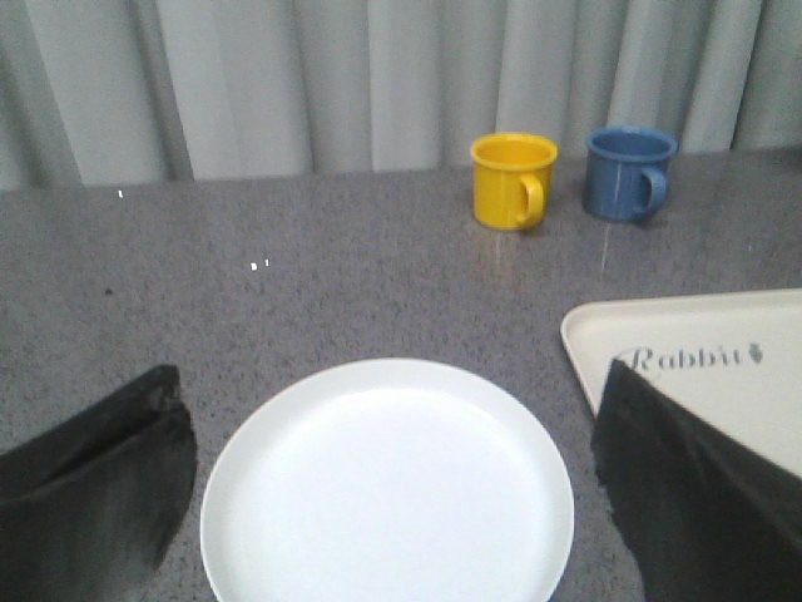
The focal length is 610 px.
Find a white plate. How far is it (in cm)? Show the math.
Location: (389, 479)
Edge pixels: (209, 480), (568, 480)
Size in pixels = 568 - 209 = 359 px
Actual size ≈ 18.9 cm
Distance = focal length × actual size / size in pixels = 610 × 18.9 / 359 = 32.1 cm
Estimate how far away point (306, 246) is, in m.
0.555
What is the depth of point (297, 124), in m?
0.657
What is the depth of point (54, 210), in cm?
63.0
